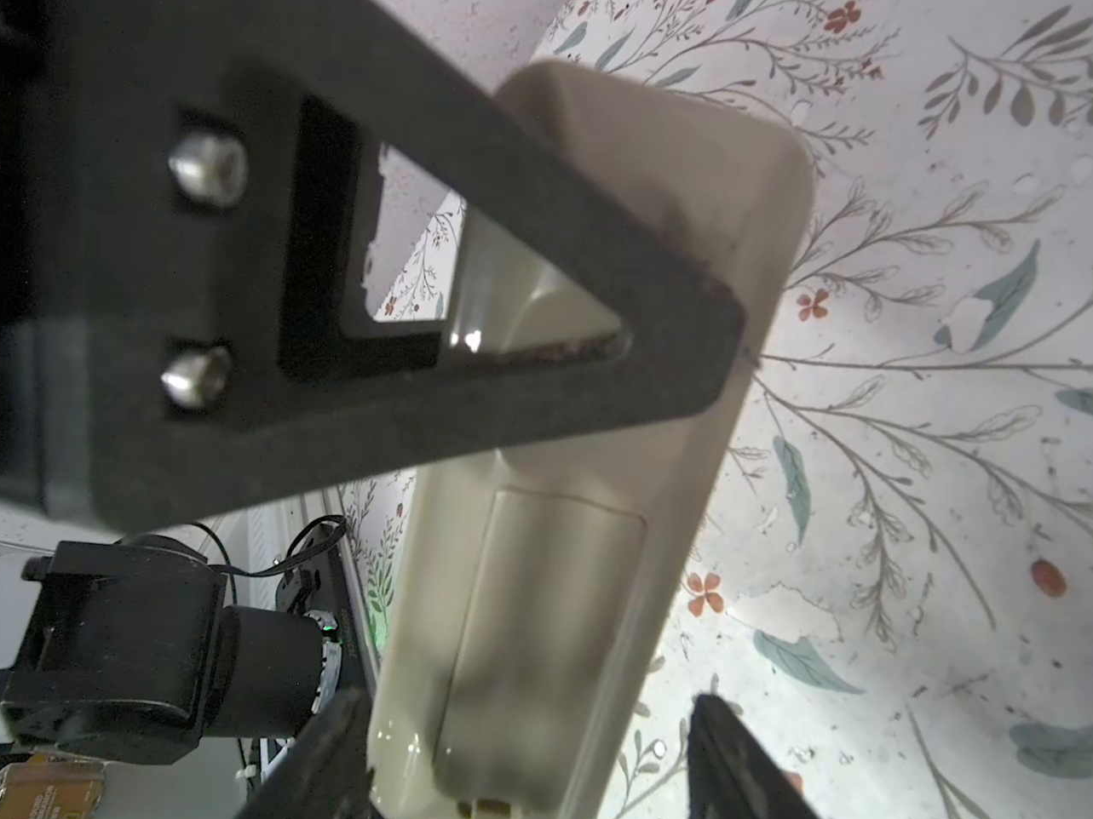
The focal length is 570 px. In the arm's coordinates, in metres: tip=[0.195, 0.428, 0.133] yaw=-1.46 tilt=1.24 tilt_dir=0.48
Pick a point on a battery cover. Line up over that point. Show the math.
Battery cover: at (537, 611)
Going straight down, the gripper lands at: (534, 728)
Offset right in the image ≈ 0.012 m
Offset up in the image ≈ 0.014 m
Image right, in the arm's axes = (cos(yaw), sin(yaw)) = (cos(-1.46), sin(-1.46)) = (0.111, -0.994)
Image up, in the arm's axes = (-sin(yaw), cos(yaw)) = (0.994, 0.111)
Move = offset right × image right + offset up × image up = 0.012 × (0.111, -0.994) + 0.014 × (0.994, 0.111) = (0.015, -0.010) m
Target = tip + move = (0.195, 0.428) + (0.015, -0.010) = (0.210, 0.418) m
Distance to move = √(0.015² + (-0.010)²) = 0.018 m
Lined up before the move (within 0.02 m)? 0.018 < 0.02, so yes
